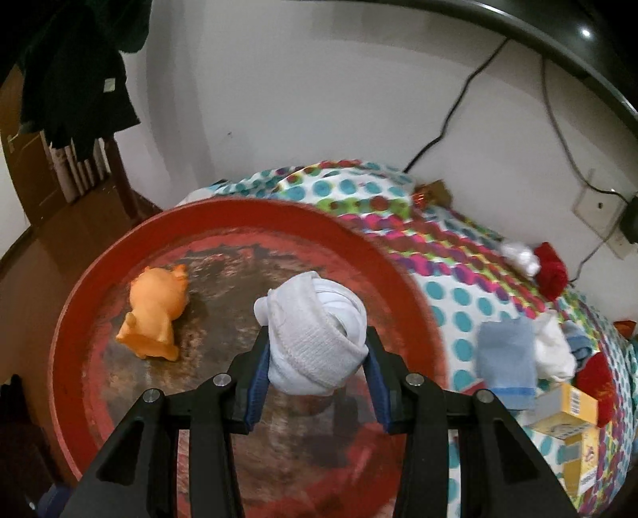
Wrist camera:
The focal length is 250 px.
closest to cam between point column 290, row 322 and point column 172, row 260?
Point column 290, row 322.
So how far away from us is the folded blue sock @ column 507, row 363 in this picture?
153 millimetres.
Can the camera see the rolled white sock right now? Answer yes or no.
Yes.
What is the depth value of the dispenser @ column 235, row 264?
Not visible.
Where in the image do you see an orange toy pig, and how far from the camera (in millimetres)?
column 156, row 314, 148 millimetres
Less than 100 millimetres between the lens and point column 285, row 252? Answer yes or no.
No.
